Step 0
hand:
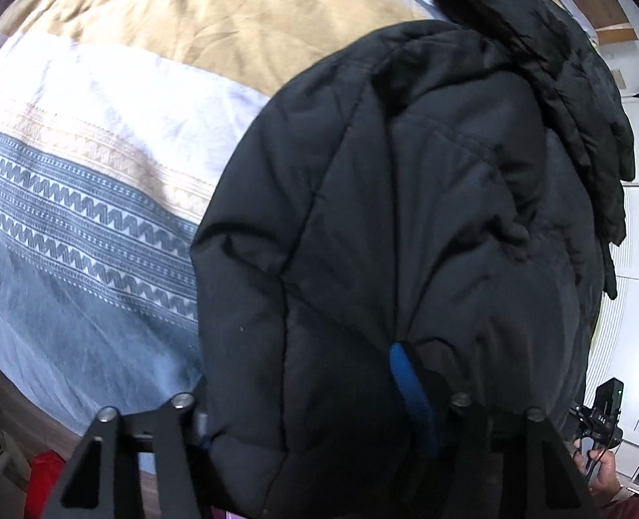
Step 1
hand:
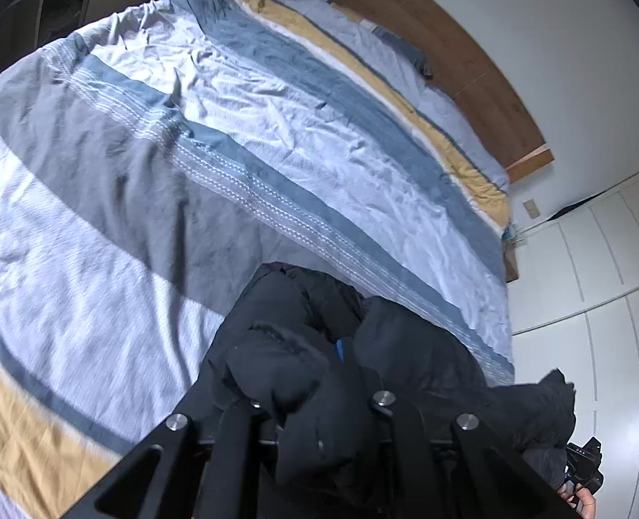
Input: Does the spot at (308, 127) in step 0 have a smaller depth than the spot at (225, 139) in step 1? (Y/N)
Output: Y
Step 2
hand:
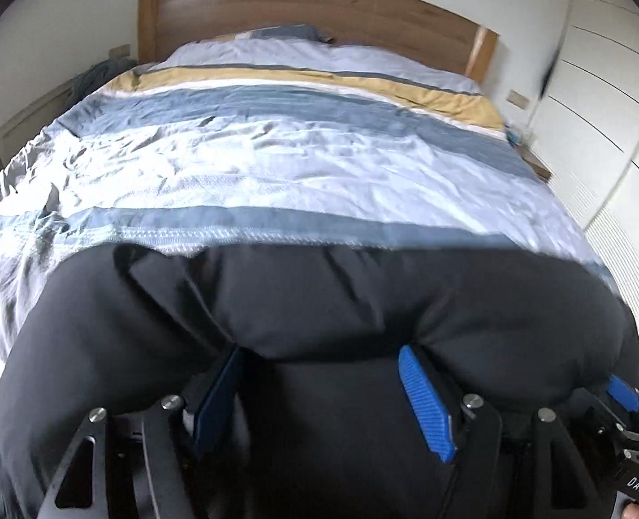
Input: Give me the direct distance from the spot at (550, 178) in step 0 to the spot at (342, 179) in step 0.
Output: 155 mm
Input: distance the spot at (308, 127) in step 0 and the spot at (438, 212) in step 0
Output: 67 mm
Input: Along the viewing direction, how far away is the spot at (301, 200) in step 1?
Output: 463 mm
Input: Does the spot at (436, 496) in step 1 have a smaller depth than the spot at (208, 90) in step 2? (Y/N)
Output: Y
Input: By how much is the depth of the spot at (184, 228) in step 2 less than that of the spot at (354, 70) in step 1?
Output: 571 mm
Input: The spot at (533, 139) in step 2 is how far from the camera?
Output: 1257 mm
